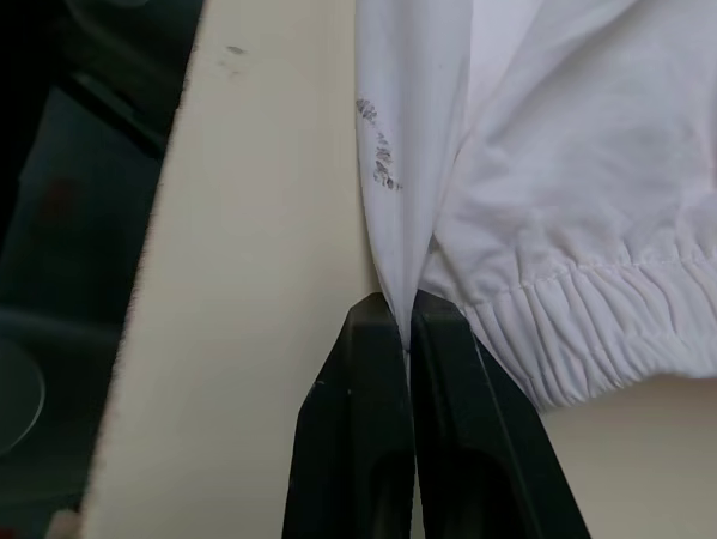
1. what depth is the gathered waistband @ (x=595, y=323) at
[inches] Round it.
It's roughly 3in from the lens.
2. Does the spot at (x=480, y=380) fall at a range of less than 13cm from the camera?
Yes
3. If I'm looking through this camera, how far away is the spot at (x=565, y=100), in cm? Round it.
I'd say 10cm.
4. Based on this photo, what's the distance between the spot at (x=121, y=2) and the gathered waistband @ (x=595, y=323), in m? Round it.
0.31m
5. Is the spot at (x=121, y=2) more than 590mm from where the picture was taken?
No
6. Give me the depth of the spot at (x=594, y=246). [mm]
It's about 92mm away.
